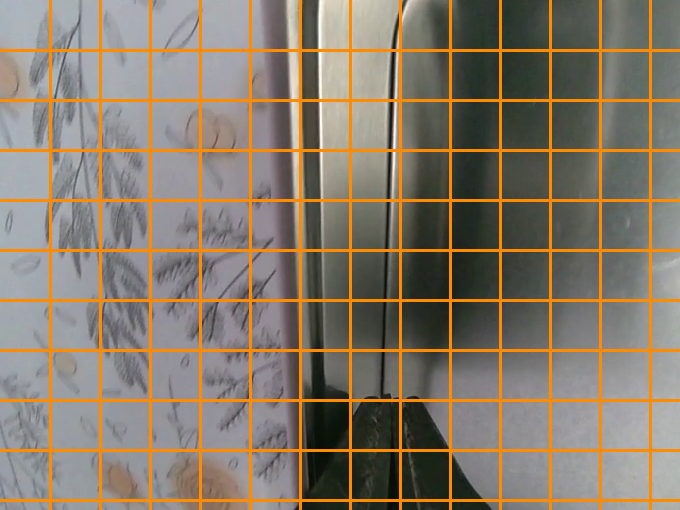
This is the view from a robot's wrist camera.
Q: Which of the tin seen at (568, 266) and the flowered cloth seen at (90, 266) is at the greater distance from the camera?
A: The flowered cloth
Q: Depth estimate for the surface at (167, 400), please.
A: Roughly 15.0 cm
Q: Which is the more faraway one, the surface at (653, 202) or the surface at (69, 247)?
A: The surface at (69, 247)
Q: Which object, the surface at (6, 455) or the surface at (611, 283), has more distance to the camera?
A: The surface at (6, 455)
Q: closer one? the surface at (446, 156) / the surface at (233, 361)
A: The surface at (446, 156)
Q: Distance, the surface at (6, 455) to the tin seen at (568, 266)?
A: Roughly 21.7 cm
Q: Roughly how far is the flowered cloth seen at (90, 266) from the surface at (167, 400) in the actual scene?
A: Roughly 4.7 cm
